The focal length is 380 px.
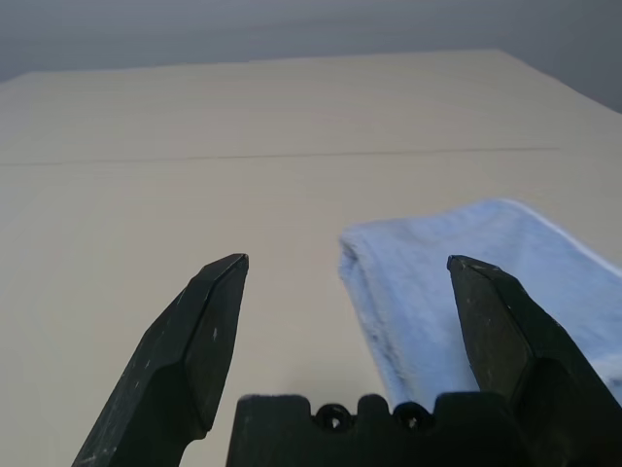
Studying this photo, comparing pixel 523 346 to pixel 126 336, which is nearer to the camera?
pixel 523 346

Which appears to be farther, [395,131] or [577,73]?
[577,73]

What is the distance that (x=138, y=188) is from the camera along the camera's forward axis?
424 millimetres

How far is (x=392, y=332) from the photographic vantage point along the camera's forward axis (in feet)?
0.776

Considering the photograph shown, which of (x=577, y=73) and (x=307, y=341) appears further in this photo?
(x=577, y=73)

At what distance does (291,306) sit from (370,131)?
324 millimetres

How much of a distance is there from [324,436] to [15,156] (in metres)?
0.624

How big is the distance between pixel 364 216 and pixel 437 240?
0.232 ft

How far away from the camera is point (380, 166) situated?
0.432 meters

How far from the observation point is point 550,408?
75mm

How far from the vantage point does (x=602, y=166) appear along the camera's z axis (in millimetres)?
405

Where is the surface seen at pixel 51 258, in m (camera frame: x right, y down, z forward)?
(-0.220, 0.020, 0.329)

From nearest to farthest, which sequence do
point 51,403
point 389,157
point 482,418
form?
1. point 482,418
2. point 51,403
3. point 389,157

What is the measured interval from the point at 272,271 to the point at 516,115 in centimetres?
44.9

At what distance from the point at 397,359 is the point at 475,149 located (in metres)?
0.325

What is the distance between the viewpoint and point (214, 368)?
0.095 m

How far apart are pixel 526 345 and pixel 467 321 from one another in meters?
0.031

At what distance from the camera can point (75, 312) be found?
274 millimetres

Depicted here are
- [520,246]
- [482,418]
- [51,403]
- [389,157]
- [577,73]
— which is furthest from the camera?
[577,73]

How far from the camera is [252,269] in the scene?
0.301 meters

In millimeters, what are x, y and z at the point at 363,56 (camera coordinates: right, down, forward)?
(124, -385, 826)

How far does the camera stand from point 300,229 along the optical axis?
34.2 cm

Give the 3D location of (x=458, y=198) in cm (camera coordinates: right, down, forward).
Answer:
(14.6, -3.4, 36.9)
